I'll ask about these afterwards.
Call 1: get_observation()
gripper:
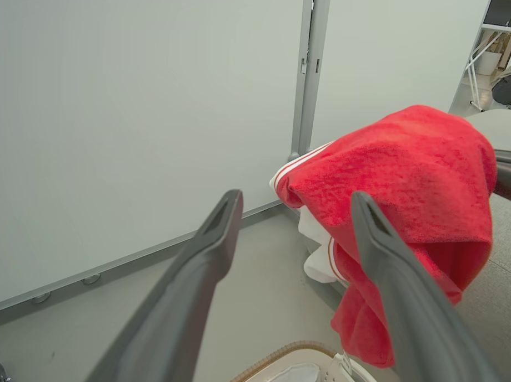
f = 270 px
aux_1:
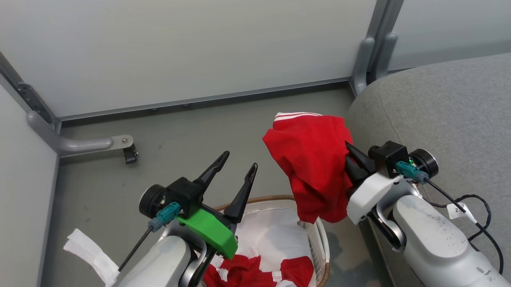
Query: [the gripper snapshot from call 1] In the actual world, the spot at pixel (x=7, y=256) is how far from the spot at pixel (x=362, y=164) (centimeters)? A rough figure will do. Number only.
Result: 66
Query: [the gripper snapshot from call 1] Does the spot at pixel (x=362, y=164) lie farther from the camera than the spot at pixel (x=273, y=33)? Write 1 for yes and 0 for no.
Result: 0
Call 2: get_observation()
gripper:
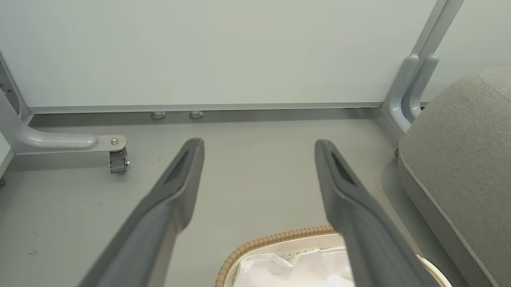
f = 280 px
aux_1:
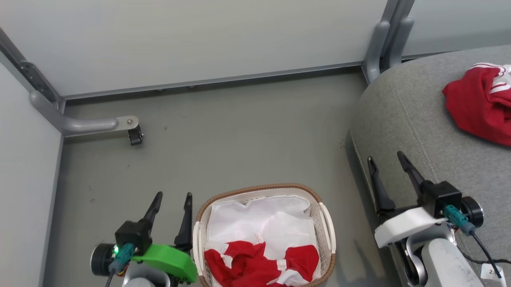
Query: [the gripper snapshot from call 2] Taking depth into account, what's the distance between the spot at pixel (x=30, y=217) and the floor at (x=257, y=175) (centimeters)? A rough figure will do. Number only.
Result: 47
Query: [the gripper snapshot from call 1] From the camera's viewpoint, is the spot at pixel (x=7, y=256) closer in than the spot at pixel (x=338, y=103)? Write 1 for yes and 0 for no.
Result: 1
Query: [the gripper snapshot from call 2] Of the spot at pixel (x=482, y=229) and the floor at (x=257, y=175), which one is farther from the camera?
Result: floor at (x=257, y=175)
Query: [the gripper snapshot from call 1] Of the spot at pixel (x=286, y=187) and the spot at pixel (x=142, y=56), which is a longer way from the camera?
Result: spot at pixel (x=142, y=56)
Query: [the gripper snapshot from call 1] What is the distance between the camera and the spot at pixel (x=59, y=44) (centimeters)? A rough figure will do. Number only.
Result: 43
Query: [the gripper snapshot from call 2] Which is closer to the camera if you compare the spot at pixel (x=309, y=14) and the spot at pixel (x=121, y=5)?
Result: spot at pixel (x=121, y=5)
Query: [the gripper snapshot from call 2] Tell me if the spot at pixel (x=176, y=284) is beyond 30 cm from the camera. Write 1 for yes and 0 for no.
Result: 1
